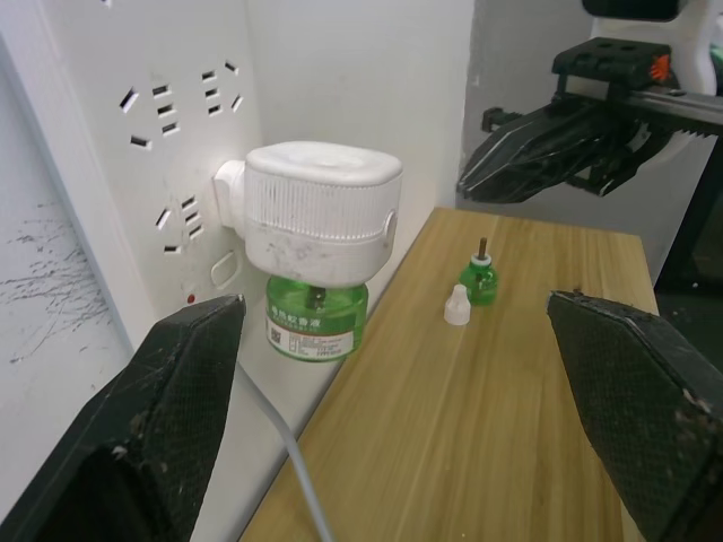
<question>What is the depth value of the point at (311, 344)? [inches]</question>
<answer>7.8</answer>
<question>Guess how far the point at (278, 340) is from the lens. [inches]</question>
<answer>7.9</answer>
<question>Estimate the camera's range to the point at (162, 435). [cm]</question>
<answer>6.2</answer>
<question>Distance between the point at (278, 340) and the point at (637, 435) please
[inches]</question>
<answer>6.1</answer>
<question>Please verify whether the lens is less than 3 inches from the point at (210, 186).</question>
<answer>No.</answer>
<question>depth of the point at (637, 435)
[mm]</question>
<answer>70</answer>
